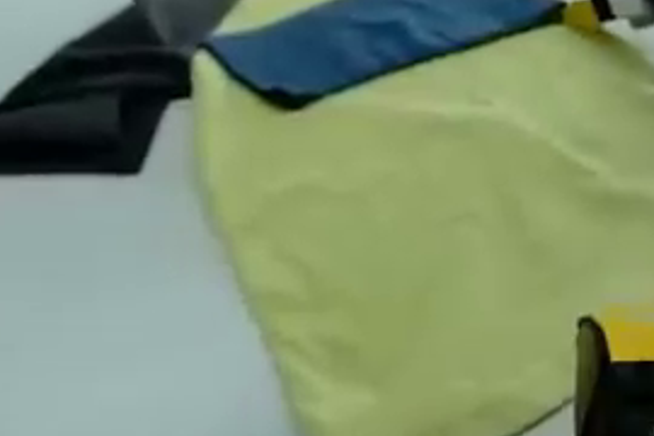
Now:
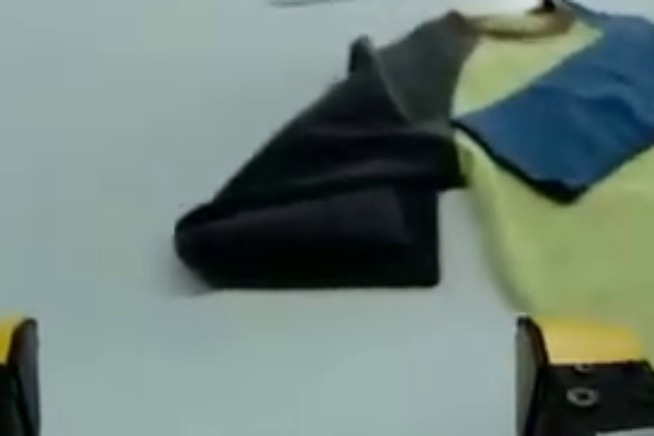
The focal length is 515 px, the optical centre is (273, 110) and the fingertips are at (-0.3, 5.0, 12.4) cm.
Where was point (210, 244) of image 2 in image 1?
out of view
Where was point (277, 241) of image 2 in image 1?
[20, 135]
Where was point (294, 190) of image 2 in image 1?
[41, 97]
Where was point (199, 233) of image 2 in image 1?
out of view
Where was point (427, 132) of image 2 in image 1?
[176, 50]
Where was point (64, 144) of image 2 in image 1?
out of view
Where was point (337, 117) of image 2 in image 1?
[100, 40]
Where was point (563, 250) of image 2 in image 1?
[270, 150]
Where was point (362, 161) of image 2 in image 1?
[111, 74]
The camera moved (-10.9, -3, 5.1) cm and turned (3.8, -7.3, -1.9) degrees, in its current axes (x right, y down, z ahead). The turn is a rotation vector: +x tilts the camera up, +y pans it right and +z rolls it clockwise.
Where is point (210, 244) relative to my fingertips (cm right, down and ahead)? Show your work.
In image 1: out of view, so can't triangulate
Depth by eye ≈ 21.8 cm
Right of the camera = (x - centre x) × depth / focal length = (210 - 273) × 21.8 / 515 = -2.7 cm
Down from the camera = (y - centre y) × depth / focal length = (244 - 110) × 21.8 / 515 = 5.7 cm
From the fingertips = (right, down, depth) - fingertips = (-2.7, 5.7, 21.8) - (-0.3, 5.0, 12.4) = (-2.4, 0.7, 9.4) cm
If I closed now, would that point be between the fingertips? no
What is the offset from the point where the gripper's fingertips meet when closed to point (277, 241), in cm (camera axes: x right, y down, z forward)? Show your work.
In image 1: (20, 135)
Lens distortion: too large to triangulate
Depth by eye ≈ 22.1 cm
Right of the camera = (x - centre x) × depth / focal length = (277 - 273) × 22.1 / 515 = 0.2 cm
Down from the camera = (y - centre y) × depth / focal length = (241 - 110) × 22.1 / 515 = 5.6 cm
From the fingertips = (right, down, depth) - fingertips = (0.2, 5.6, 22.1) - (-0.3, 5.0, 12.4) = (0.5, 0.6, 9.7) cm
If I closed now, would that point be between the fingertips? no
